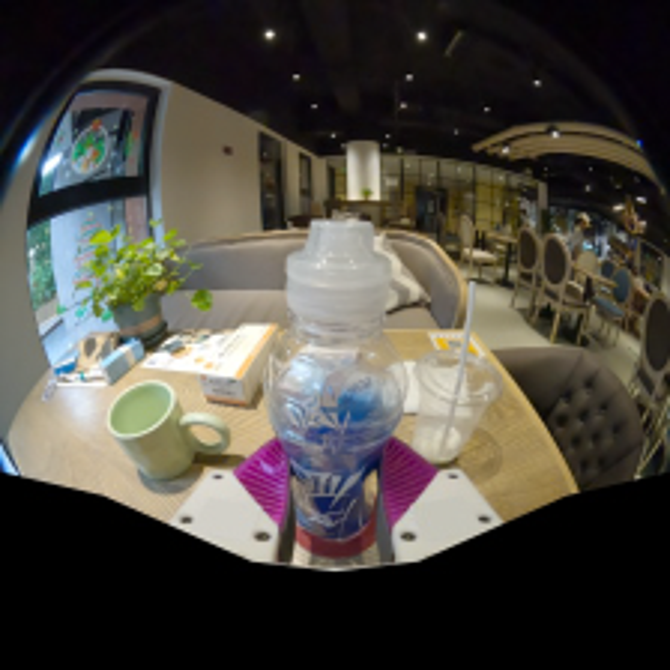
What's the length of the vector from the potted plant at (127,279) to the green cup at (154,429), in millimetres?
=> About 382 millimetres
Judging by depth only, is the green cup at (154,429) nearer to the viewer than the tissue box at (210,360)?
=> Yep
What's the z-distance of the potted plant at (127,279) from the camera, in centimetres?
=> About 39.6 centimetres
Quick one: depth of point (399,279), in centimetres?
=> About 115.0 centimetres
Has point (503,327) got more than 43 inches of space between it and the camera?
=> Yep
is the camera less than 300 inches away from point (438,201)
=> Yep
